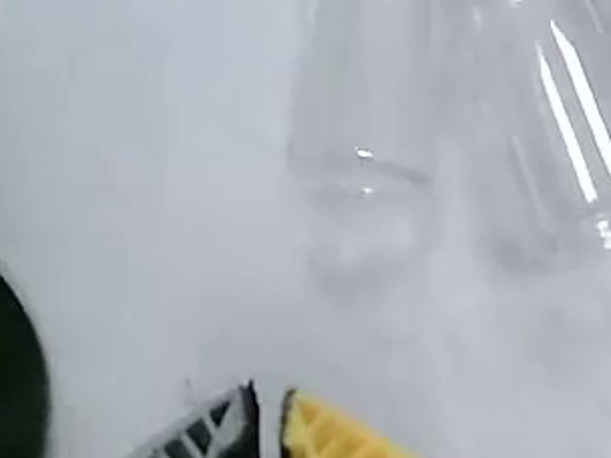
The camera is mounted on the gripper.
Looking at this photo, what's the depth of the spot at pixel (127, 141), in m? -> 0.341 metres
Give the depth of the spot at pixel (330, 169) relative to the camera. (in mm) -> 287 millimetres
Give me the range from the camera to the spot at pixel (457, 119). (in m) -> 0.266 metres
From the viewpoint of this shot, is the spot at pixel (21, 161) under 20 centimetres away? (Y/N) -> N
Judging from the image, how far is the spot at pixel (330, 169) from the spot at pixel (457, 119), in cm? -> 4.4 centimetres
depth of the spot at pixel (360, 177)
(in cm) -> 28.0 centimetres
